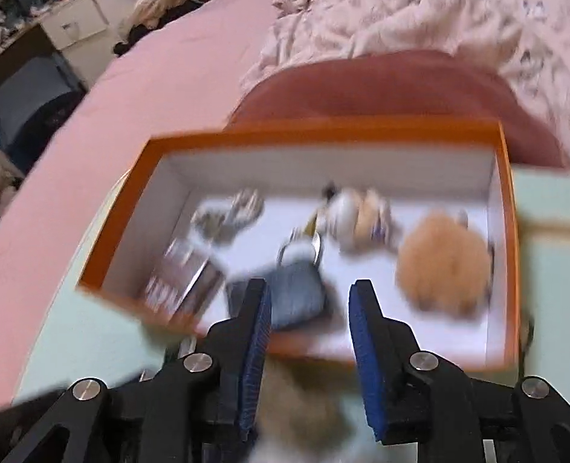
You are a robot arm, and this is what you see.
I need to know if the point at (399, 84) is closer than 69 centimetres to the camera.
a. No
b. Yes

b

I need to know if the point at (270, 224) is closer than 18 centimetres to the camera.
a. No
b. Yes

a

I need to know if the point at (196, 138) is closer than 10 centimetres to the camera.
a. Yes
b. No

b

I need to know if the point at (342, 257) is closer than 50 centimetres to the camera.
a. Yes
b. No

a

I need to know if the point at (439, 141) is closer than 50 centimetres to the camera.
a. Yes
b. No

a

I need to know if the point at (206, 23) is closer than 220 centimetres to the camera.
a. No
b. Yes

b

So how far away from us is the point at (176, 188) in this picture?
a. 29.0 centimetres
b. 51.9 centimetres
c. 92.9 centimetres

a

So how far is the point at (206, 23) from the point at (176, 188)?
a. 203.8 centimetres
b. 141.2 centimetres
c. 97.8 centimetres
d. 294.2 centimetres

c

